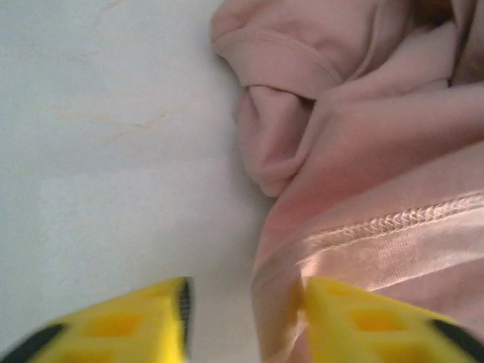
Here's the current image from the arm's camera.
lateral offset of the pink fabric at <360, 113> from the gripper fingers? Give it in m.
Right by 0.040 meters.
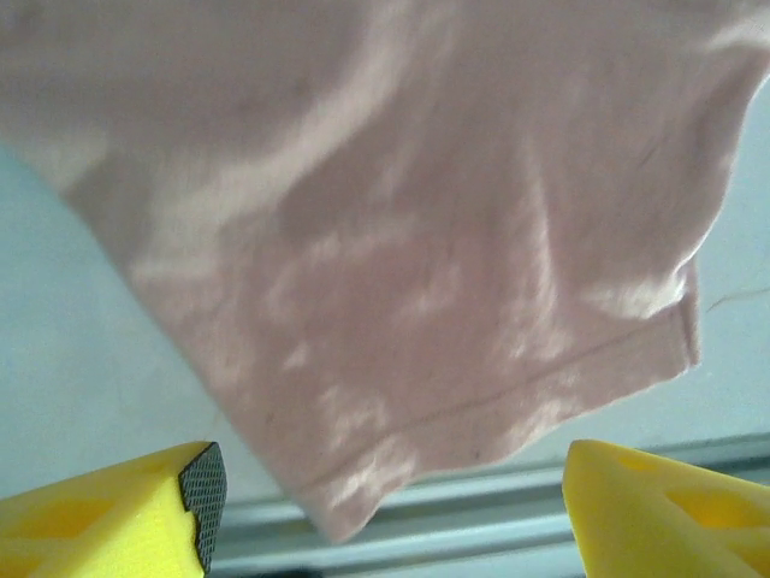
lateral offset of the cloth at <413, 225> from the gripper fingers? Give it in m.
Right by 0.007 meters.
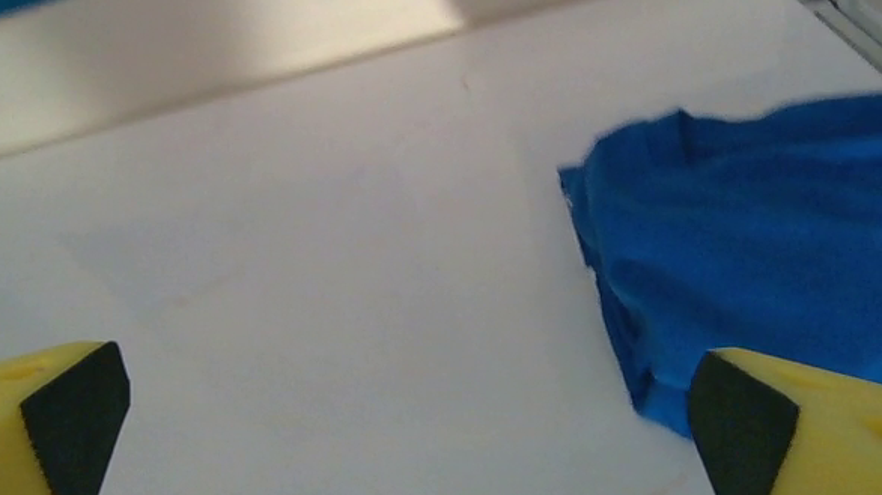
lateral offset of the cloth at <727, 233> from the gripper fingers? Give it in m.
Right by 0.127 meters.
